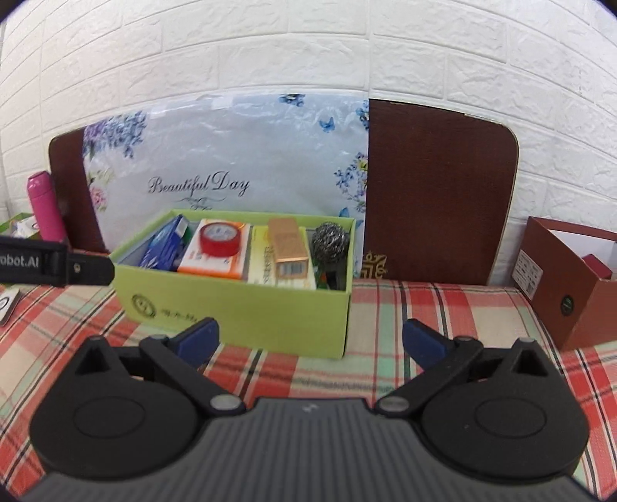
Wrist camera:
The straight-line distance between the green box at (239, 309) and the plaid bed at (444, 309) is 25 cm.
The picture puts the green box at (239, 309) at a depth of 26 cm.
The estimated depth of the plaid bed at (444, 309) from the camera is 33 cm.
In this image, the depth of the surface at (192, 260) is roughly 28 cm.
